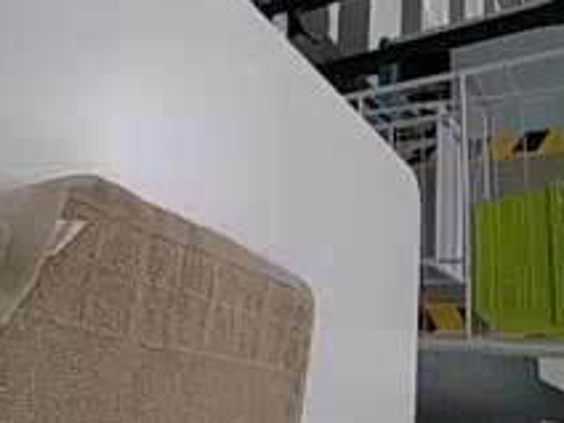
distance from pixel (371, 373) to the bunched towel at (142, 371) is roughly 307 mm
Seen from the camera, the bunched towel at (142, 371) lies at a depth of 284 mm.
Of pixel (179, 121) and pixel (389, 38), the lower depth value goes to pixel (179, 121).
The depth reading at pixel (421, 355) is 3253 mm.
